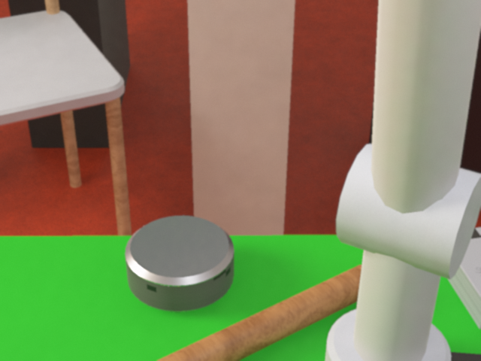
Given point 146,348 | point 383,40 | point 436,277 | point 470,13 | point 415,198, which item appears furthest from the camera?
point 146,348

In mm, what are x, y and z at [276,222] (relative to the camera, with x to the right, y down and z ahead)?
(78, 91, 1718)

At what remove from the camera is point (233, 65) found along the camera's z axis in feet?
4.94

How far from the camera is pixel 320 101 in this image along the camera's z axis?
237.3 cm

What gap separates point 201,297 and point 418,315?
0.583 feet

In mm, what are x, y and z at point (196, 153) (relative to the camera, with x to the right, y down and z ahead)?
(-90, -55, 1616)

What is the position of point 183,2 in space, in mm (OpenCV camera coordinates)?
(-217, -679, 3021)

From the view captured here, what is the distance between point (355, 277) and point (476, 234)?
11.8cm

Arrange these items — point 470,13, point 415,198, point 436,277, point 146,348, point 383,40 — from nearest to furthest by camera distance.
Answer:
point 470,13
point 383,40
point 415,198
point 436,277
point 146,348

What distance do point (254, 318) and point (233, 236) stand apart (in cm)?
13.0

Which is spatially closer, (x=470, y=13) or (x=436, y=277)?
(x=470, y=13)

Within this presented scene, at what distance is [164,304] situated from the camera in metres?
0.60

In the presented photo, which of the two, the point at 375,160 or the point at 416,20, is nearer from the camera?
the point at 416,20

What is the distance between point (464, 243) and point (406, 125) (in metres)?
0.10

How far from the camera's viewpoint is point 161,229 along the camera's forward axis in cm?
63.4

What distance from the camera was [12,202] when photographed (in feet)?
6.34

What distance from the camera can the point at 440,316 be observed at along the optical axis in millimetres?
605

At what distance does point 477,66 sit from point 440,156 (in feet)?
4.77

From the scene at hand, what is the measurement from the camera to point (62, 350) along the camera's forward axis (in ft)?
1.88

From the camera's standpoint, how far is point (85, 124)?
2099mm

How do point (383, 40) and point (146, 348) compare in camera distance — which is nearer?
point (383, 40)

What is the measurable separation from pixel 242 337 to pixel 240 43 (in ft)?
3.28

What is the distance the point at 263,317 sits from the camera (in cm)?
56.5
